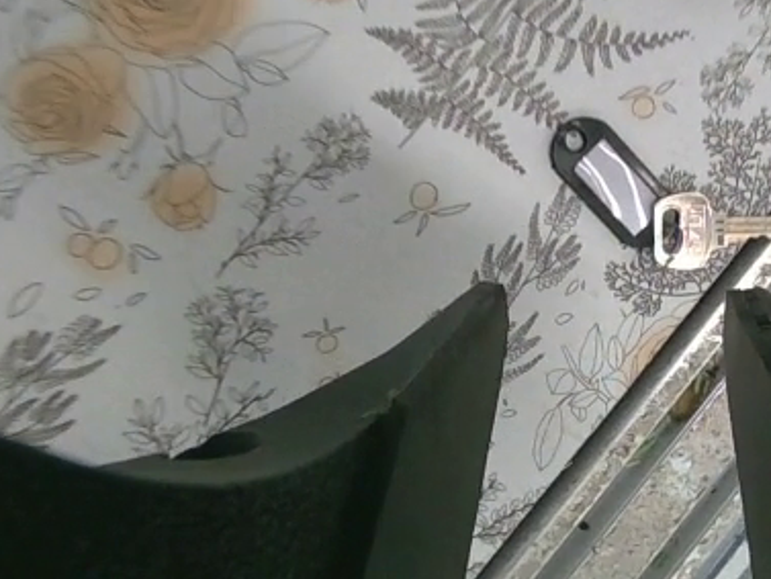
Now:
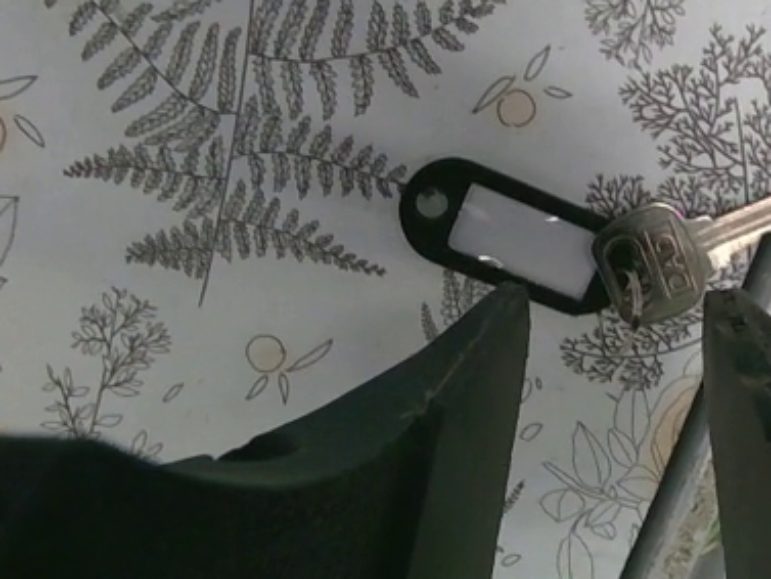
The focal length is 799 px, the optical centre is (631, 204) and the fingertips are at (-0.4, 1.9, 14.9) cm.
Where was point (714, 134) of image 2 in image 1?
[743, 168]
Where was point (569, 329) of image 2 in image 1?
[617, 255]
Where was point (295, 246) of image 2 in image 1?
[479, 134]
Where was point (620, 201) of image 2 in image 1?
[678, 186]
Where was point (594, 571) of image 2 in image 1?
[559, 444]
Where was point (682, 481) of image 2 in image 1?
[643, 393]
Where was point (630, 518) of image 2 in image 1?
[599, 409]
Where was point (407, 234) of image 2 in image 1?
[551, 153]
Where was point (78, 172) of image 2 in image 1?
[374, 33]
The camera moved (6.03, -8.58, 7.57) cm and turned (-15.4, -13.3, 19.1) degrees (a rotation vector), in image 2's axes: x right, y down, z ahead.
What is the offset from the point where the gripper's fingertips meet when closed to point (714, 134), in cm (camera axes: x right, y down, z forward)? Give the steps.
Same point in image 1: (743, 168)
Lens distortion: small
Without the rotation = (743, 168) rotated by (15.4, 13.3, -19.1) degrees = (893, -135)
Parallax in y = -135 − 134 = -269 px
Pixels from centre = -135 − 204 = -339 px
Depth = (focal length × move down − pixels from centre × move ahead) ÷ parallax = (799 × (-8.58) − (-339) × 7.57) ÷ (-269) = (-6855.42 − (-2566.23)) ÷ (-269) = -4289.19 ÷ (-269) = 15.9 cm
Right of the camera = (x − centre x) × depth ÷ focal length = (714 − 631) × 15.9 ÷ 799 = 1.7 cm
Down from the camera = (y − centre y) × depth ÷ focal length = (134 − 204) × 15.9 ÷ 799 = -1.4 cm
From the fingertips = (right, down, depth) − fingertips = (1.7, -1.4, 15.9) − (-0.4, 1.9, 14.9) = (2.1, -3.3, 1.0) cm
Is that point where the fingertips would close? no
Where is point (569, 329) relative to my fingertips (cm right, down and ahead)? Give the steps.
Same point in image 1: (617, 255)
Lens distortion: small
Without the rotation = (617, 255) rotated by (15.4, 13.3, -19.1) degrees = (786, 9)
Parallax in y = 9 − 329 = -320 px
Pixels from centre = 9 − 204 = -195 px
Depth = (focal length × move down − pixels from centre × move ahead) ÷ parallax = (799 × (-8.58) − (-195) × 7.57) ÷ (-320) = (-6855.42 − (-1476.15)) ÷ (-320) = -5379.27 ÷ (-320) = 16.8 cm
Right of the camera = (x − centre x) × depth ÷ focal length = (569 − 631) × 16.8 ÷ 799 = -1.3 cm
Down from the camera = (y − centre y) × depth ÷ focal length = (329 − 204) × 16.8 ÷ 799 = 2.6 cm
From the fingertips = (right, down, depth) − fingertips = (-1.3, 2.6, 16.8) − (-0.4, 1.9, 14.9) = (-0.9, 0.7, 1.9) cm
Is that point where the fingertips would close? no
